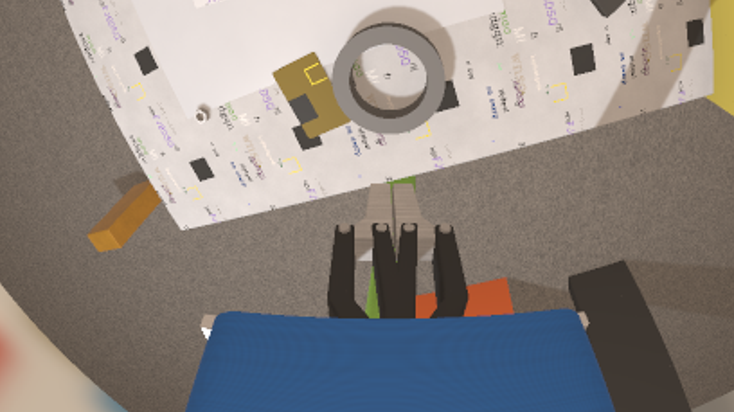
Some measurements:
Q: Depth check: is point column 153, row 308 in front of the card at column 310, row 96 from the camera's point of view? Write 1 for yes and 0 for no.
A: 0
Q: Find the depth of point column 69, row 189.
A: 184.6 cm
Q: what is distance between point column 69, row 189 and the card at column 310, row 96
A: 222.1 cm
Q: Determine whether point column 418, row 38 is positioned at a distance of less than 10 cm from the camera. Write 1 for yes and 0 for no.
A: 0
